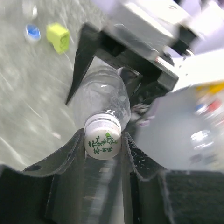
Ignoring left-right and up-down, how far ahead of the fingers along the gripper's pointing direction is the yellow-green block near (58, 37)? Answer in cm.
The yellow-green block near (58, 37) is 29.6 centimeters ahead.

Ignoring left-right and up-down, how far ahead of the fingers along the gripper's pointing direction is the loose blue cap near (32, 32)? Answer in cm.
The loose blue cap near (32, 32) is 29.6 centimeters ahead.

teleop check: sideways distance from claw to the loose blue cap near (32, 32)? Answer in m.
It comes to 0.170 meters to the left.

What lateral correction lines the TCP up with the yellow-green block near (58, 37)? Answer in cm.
About 11.6 centimeters to the left.

